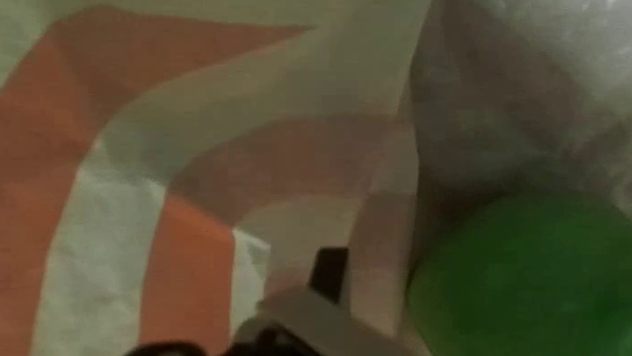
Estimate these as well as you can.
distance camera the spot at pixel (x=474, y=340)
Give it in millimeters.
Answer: That's 169 mm.
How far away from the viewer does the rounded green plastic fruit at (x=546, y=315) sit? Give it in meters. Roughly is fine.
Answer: Its depth is about 0.16 m.
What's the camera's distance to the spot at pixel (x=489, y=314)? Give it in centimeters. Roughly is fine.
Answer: Approximately 17 cm.
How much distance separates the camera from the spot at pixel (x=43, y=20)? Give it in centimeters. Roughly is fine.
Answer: The depth is 17 cm.
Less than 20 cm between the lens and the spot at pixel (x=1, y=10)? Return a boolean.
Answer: true
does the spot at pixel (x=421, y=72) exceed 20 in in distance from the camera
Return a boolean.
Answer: false
